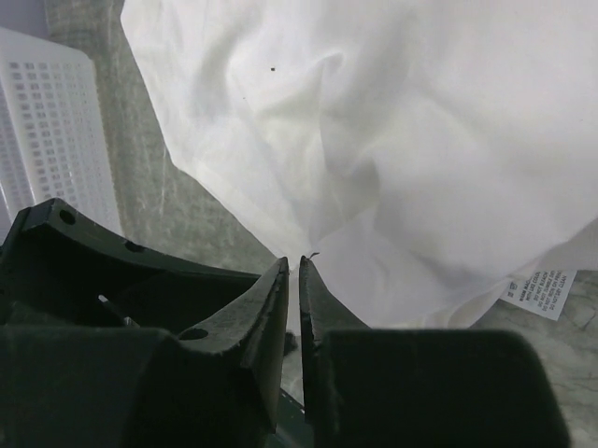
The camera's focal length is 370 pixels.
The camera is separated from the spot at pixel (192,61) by 28 centimeters.
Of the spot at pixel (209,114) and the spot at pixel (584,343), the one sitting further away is the spot at pixel (209,114).
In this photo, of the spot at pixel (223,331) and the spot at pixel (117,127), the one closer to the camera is the spot at pixel (223,331).
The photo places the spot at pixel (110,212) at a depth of 52 centimeters.
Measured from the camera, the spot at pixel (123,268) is 17 centimeters away.
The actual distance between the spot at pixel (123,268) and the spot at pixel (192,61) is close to 18 centimeters.
